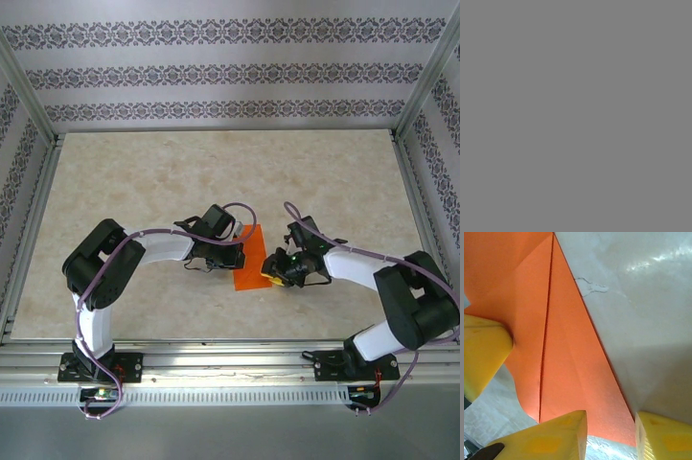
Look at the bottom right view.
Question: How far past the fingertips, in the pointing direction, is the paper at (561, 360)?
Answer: 0.025 m

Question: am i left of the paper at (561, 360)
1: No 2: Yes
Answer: 1: No

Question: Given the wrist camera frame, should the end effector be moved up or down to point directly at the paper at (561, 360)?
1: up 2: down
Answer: 1: up

